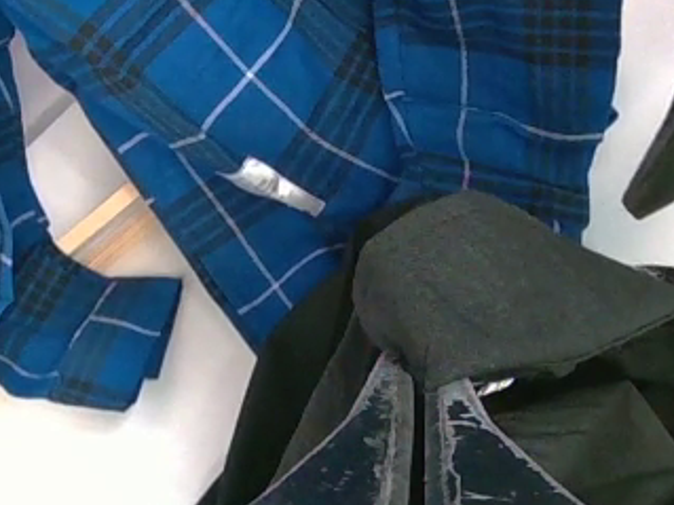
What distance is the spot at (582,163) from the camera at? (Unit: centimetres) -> About 49.5 centimetres.
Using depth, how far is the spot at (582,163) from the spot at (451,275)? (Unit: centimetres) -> About 37.8 centimetres.
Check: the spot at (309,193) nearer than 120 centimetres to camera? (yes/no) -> Yes.
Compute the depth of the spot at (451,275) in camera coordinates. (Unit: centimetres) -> About 14.6 centimetres.
